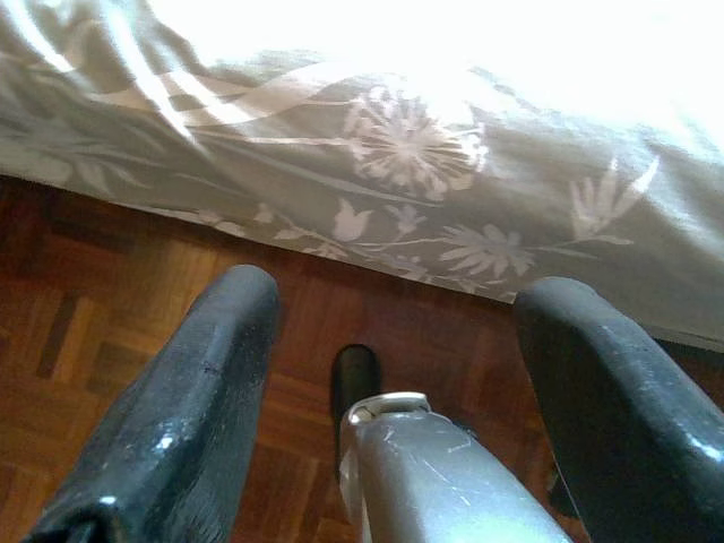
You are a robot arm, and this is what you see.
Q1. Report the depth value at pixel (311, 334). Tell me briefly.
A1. About 669 mm from the camera.

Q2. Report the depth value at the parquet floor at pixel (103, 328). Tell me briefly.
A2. About 678 mm from the camera.

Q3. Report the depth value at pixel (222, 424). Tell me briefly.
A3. About 64 mm from the camera.

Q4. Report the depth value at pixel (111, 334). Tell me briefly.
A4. About 676 mm from the camera.

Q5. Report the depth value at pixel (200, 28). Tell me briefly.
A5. About 277 mm from the camera.

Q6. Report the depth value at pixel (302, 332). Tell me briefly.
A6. About 669 mm from the camera.

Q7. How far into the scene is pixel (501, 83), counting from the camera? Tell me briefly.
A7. The depth is 270 mm.

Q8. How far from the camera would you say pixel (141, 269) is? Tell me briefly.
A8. Pixel (141, 269) sits about 682 mm away.

